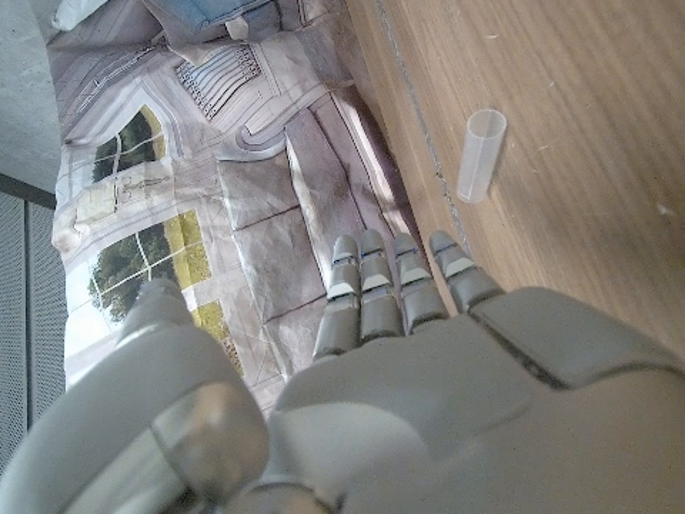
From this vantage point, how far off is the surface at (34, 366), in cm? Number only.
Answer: 122.2
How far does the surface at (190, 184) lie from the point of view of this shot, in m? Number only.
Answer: 0.704
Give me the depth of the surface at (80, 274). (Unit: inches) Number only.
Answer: 26.6
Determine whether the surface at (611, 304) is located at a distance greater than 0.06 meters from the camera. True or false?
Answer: true
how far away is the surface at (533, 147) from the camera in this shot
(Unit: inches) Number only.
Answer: 6.6
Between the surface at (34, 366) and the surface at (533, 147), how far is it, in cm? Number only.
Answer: 171.9
